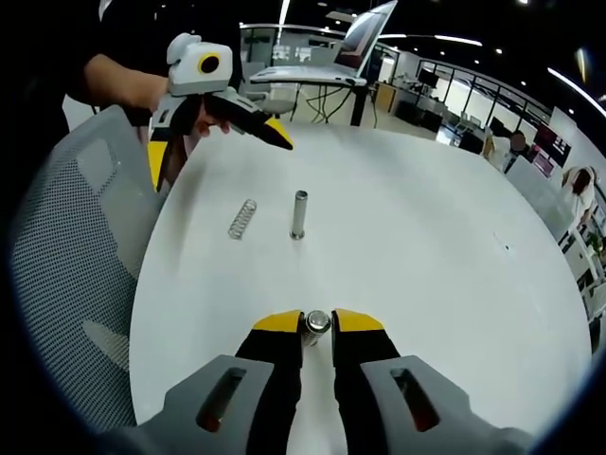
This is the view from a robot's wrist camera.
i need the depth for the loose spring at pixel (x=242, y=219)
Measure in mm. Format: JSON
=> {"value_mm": 227}
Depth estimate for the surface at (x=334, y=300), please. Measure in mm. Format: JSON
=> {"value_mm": 175}
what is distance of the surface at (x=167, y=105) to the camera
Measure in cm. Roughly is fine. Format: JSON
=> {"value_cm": 14}
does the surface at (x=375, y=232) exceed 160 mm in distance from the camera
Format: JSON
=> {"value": true}
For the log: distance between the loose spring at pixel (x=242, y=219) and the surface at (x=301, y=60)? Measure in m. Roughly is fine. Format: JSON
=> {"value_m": 5.28}
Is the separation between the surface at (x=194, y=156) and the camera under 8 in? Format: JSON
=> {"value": false}
